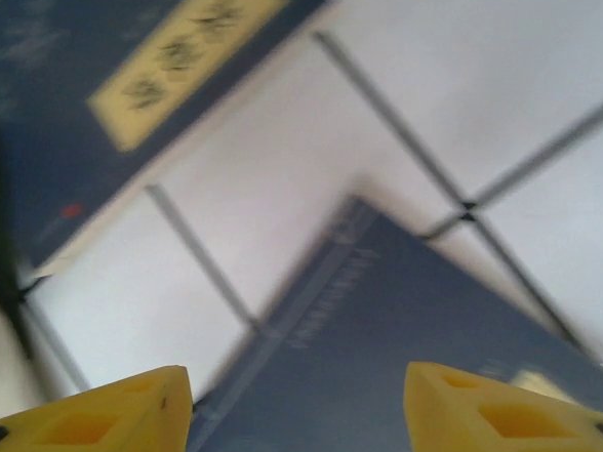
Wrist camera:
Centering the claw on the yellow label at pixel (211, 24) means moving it 33 millimeters left and 76 millimeters up.
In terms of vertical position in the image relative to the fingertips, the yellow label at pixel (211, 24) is further up.
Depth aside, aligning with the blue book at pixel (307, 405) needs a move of 6 millimeters right and 64 millimeters down.
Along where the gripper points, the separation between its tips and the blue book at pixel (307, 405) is 49 millimeters.
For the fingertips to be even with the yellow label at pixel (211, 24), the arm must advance 117 millimeters.
